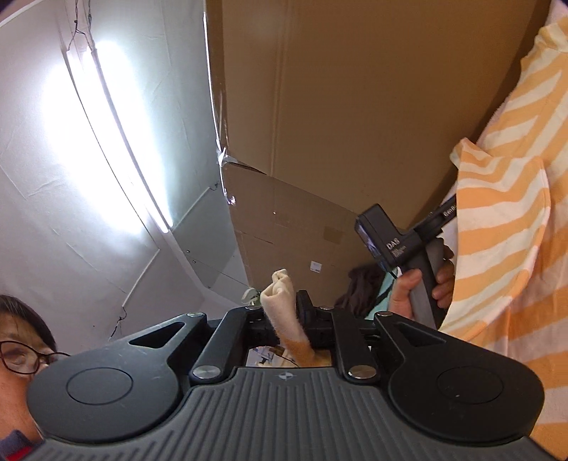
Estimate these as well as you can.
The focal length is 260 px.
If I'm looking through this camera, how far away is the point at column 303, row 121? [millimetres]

459 millimetres.

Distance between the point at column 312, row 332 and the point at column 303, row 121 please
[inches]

Close to 17.4 inches.

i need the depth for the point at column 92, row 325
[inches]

Roughly 56.5 inches.

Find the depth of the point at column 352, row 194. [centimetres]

56.3 centimetres, roughly.

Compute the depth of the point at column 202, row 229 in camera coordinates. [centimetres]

I'd estimate 198.5 centimetres.

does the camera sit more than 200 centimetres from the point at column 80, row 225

No

